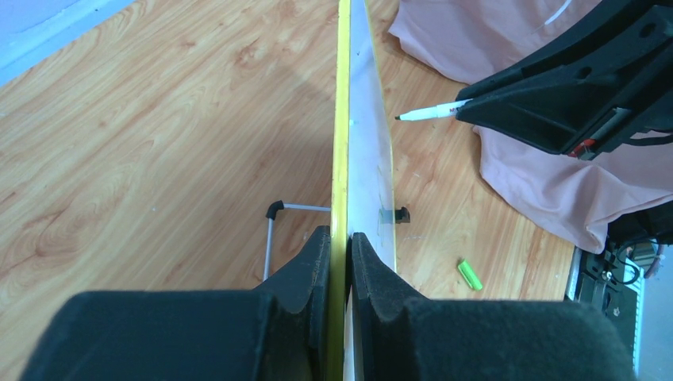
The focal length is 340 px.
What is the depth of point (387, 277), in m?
0.091
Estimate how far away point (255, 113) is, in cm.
43.1
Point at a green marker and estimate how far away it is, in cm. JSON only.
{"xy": [466, 270], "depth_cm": 43.5}
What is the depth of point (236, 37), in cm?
46.3
